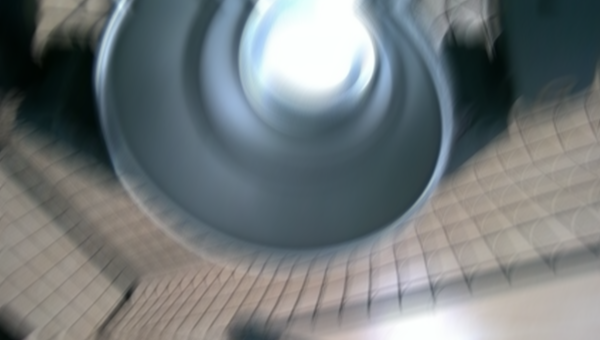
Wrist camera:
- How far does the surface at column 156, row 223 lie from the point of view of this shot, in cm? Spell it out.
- Twenty-two centimetres
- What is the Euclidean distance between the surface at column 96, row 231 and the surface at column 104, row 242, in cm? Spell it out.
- One centimetre
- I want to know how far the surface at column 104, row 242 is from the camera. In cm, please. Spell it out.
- Twenty-four centimetres
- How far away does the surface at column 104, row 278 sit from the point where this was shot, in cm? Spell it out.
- Twenty-six centimetres
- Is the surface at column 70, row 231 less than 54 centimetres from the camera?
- Yes
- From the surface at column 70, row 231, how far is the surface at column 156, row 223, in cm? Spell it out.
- Eight centimetres
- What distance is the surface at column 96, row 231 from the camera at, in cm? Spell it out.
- Twenty-four centimetres
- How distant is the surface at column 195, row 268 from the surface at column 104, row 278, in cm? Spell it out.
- Nine centimetres
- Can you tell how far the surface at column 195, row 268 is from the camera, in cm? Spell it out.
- Twenty-four centimetres
